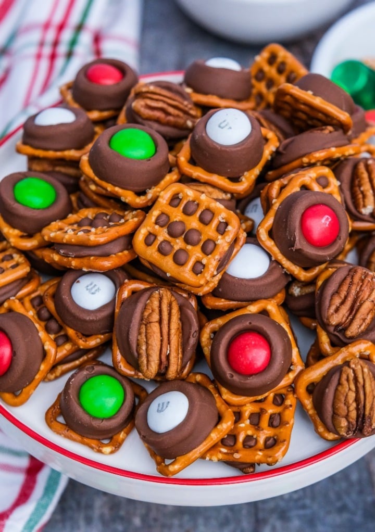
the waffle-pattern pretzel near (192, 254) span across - 29 mm
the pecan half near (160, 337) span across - 13 mm
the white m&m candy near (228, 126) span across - 14 mm
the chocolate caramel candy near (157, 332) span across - 24 mm
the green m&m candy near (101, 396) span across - 13 mm
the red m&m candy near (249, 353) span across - 13 mm
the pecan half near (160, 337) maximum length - 25 mm
